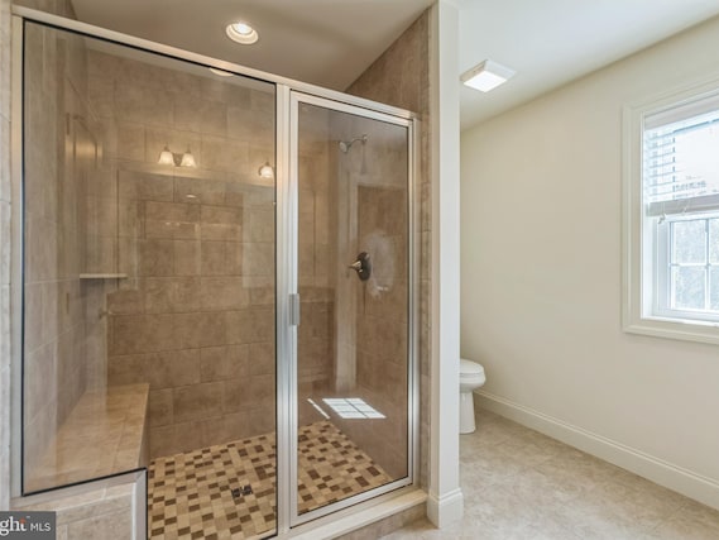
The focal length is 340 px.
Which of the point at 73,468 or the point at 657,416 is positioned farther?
the point at 657,416

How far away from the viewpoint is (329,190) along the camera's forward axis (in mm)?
1868

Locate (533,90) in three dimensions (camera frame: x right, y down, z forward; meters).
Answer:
(1.21, -1.24, 2.33)

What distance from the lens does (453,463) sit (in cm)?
163

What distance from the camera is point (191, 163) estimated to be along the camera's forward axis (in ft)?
7.01

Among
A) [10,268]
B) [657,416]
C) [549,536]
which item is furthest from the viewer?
[657,416]

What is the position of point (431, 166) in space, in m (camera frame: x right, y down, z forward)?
(0.35, -0.50, 1.65)

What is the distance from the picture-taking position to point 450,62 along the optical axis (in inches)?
63.3

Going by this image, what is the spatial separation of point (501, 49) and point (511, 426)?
2506 millimetres

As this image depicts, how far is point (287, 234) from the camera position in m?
1.50

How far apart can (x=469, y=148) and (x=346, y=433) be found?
2496 millimetres

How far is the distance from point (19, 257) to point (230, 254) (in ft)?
3.70

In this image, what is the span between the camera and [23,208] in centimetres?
113

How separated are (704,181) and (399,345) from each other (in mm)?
1799

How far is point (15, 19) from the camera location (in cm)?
109

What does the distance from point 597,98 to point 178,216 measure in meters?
2.69

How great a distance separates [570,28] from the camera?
67.5 inches

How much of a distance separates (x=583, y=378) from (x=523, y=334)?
0.49 meters

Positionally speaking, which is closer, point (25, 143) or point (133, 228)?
point (25, 143)

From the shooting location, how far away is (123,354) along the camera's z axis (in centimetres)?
199

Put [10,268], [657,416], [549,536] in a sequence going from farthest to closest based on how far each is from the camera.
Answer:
[657,416]
[549,536]
[10,268]

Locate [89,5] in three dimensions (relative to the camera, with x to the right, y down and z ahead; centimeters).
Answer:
(-123, -121, 163)
